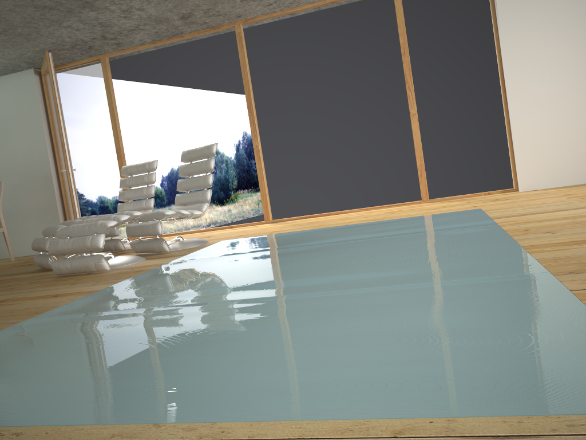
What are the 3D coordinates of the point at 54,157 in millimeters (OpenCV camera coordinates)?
(-3228, -633, 6853)

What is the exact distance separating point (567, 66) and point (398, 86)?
1690 millimetres

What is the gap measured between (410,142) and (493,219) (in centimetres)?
228

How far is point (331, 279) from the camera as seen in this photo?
7.86ft

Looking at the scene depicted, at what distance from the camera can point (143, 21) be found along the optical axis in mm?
5577

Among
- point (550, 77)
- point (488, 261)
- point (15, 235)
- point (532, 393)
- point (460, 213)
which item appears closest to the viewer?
point (532, 393)

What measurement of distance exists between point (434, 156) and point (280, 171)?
179 cm

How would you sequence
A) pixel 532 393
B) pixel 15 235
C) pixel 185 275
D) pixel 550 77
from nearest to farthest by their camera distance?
pixel 532 393 < pixel 185 275 < pixel 550 77 < pixel 15 235

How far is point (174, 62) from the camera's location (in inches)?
250

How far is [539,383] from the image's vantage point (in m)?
1.06

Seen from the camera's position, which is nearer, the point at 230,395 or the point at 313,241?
the point at 230,395

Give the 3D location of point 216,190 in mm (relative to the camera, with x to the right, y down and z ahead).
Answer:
(-964, -179, 6355)

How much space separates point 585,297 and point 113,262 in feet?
11.5

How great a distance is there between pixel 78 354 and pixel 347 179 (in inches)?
175

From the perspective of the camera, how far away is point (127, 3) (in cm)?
501

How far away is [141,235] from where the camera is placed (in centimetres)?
471

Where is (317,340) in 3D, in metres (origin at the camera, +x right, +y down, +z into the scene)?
(0.08, 0.41, 1.55)

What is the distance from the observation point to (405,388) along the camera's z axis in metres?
1.13

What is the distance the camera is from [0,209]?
6.29 meters

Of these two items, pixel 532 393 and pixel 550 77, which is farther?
pixel 550 77

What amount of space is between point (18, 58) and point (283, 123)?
11.0 ft

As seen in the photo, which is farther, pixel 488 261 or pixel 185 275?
pixel 185 275

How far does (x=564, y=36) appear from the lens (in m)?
5.09
